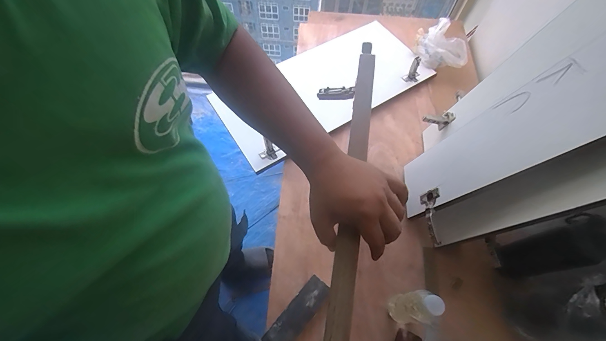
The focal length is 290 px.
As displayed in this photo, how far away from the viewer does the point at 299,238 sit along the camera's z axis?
28.05 inches

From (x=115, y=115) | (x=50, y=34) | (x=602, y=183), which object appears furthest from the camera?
(x=602, y=183)

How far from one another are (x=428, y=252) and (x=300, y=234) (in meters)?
0.315

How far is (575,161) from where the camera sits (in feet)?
1.368

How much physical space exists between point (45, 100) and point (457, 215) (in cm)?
64.7

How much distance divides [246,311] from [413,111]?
3.203 feet

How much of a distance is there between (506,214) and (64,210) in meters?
0.614

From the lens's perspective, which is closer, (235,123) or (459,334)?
(459,334)

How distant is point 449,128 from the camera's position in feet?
2.477

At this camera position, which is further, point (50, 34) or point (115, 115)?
point (115, 115)

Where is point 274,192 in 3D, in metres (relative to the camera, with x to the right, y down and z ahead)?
(-0.144, 0.111, 1.440)

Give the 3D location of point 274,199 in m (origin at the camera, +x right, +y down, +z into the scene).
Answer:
(-0.143, 0.145, 1.427)

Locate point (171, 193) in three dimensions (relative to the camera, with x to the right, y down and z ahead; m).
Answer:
(-0.123, 0.022, 0.269)

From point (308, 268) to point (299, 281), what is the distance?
35 millimetres

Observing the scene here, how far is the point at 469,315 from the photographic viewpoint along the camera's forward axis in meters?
0.633

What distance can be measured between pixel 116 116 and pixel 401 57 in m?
0.995

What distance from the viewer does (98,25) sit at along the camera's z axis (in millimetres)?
182

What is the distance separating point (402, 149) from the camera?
84.5 cm

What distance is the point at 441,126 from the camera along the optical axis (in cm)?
77.4

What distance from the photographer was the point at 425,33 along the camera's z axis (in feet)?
3.274

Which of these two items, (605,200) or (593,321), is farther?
(593,321)

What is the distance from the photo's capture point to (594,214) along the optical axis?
502 mm

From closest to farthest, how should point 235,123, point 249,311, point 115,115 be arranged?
1. point 115,115
2. point 235,123
3. point 249,311
